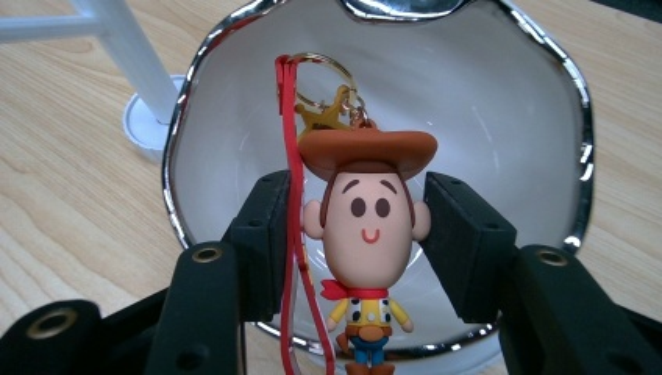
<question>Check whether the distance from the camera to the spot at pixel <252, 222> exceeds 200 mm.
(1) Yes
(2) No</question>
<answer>2</answer>
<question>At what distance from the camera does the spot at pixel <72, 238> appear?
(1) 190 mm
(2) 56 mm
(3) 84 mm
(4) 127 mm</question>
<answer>1</answer>
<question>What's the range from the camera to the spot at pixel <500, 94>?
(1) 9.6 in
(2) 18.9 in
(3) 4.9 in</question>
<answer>3</answer>
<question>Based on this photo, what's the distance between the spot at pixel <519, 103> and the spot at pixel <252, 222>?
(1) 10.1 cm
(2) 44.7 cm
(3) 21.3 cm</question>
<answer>1</answer>
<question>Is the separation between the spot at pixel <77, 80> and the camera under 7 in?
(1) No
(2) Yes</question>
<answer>1</answer>
